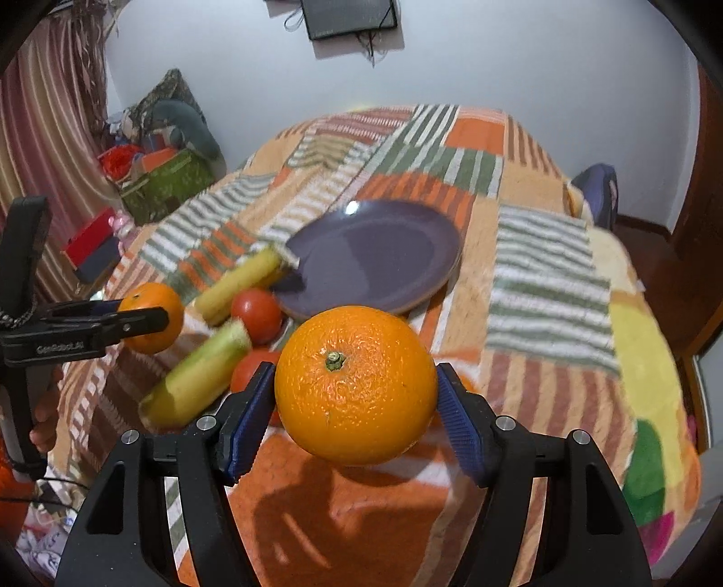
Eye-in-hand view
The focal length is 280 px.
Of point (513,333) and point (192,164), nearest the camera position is point (513,333).
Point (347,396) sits 8.6 cm from the camera.
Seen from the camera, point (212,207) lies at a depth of 43.0 cm.
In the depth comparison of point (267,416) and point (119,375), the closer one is point (267,416).
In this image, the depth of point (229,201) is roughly 45.4 cm.
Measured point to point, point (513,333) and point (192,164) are 170.0 cm apart.
